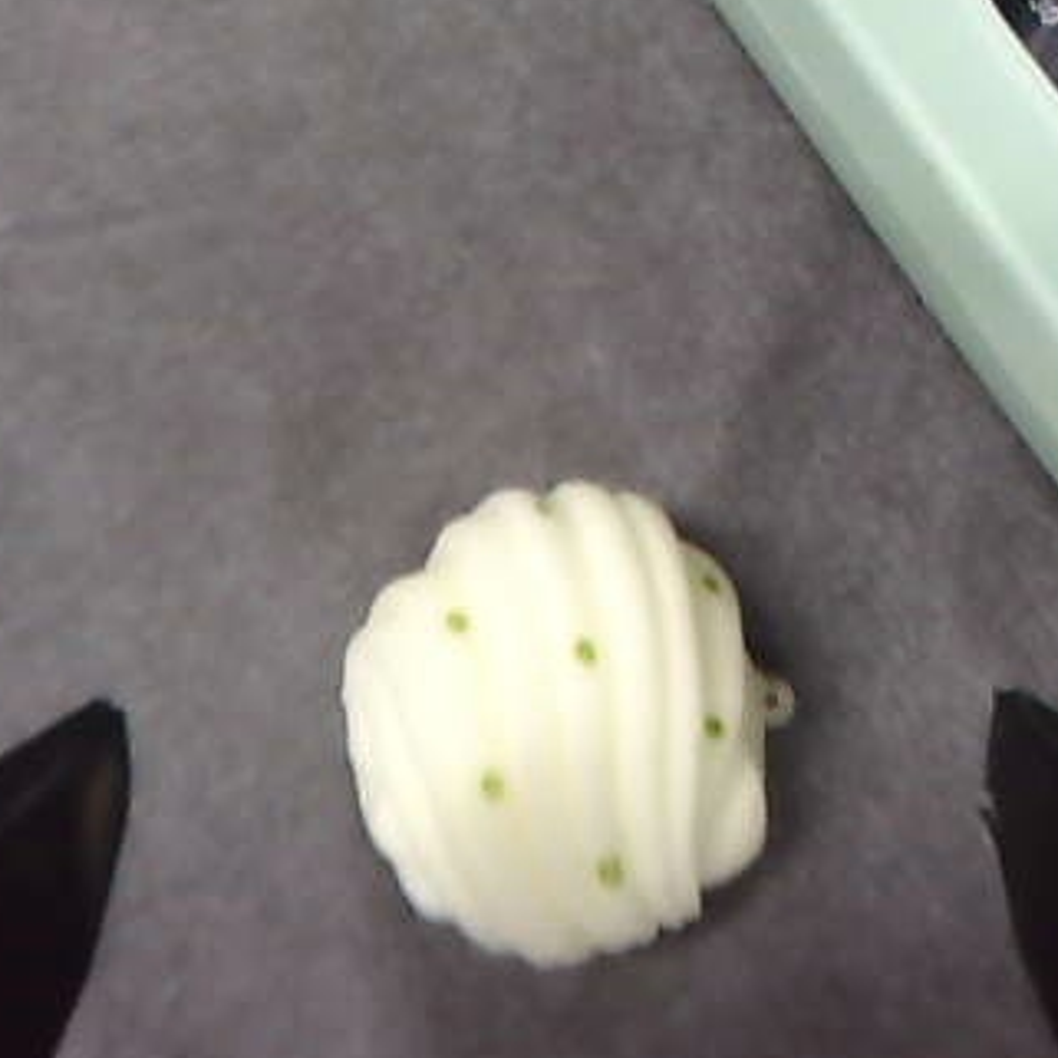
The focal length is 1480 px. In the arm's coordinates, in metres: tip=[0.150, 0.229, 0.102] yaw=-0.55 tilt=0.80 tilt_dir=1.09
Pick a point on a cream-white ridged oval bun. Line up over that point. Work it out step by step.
Cream-white ridged oval bun: pixel (561, 723)
Spot straight below the gripper: (587, 821)
Offset right in the image: about -0.003 m
Offset up in the image: about 0.010 m
Image right, in the arm's axes = (cos(yaw), sin(yaw)) = (cos(-0.55), sin(-0.55)) = (0.853, -0.523)
Image up, in the arm's axes = (-sin(yaw), cos(yaw)) = (0.523, 0.853)
Move = offset right * image right + offset up * image up = -0.003 * (0.853, -0.523) + 0.010 * (0.523, 0.853) = (0.003, 0.010) m
Goal = tip + move = (0.150, 0.229) + (0.003, 0.010) = (0.153, 0.239) m
Distance to move = sqrt(0.003^2 + 0.010^2) = 0.010 m
Already lined up (within 0.02 m)? 0.010 < 0.02, so yes
